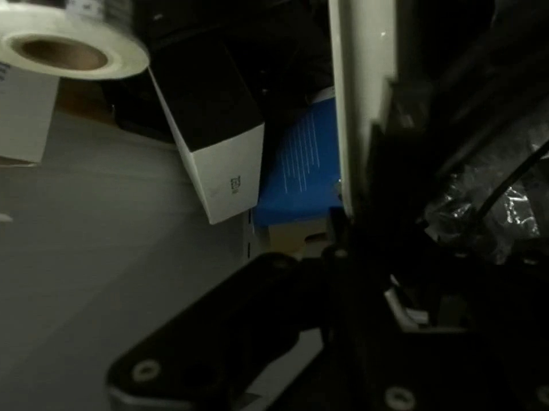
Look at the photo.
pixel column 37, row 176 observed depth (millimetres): 312
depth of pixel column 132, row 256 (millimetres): 401
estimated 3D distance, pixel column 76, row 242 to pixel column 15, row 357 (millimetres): 96
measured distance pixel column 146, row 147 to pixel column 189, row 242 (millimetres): 119
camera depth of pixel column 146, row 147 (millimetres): 388
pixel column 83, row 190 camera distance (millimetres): 346
